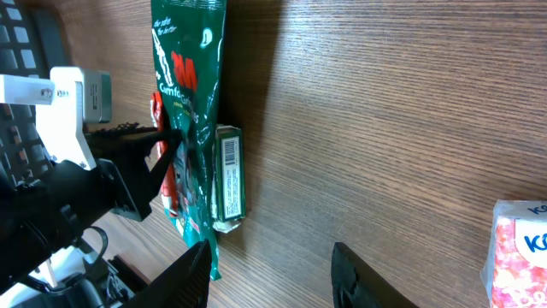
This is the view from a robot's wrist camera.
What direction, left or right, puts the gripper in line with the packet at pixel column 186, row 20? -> left
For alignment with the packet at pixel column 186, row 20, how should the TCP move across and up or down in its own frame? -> left 7.0 cm / up 7.6 cm
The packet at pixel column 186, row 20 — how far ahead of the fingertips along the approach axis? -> 17.7 cm
